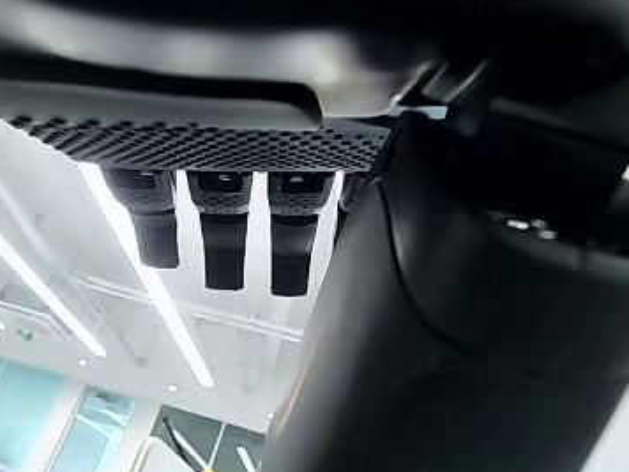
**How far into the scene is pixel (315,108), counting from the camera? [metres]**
Approximately 0.065 m.

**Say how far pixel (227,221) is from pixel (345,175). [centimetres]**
Approximately 4.7 cm.

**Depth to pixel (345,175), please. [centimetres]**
Approximately 11.1 cm.

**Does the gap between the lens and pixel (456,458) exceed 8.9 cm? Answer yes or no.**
No.

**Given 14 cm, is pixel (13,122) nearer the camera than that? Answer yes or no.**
Yes.

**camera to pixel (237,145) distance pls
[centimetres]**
Approximately 8.6 cm.

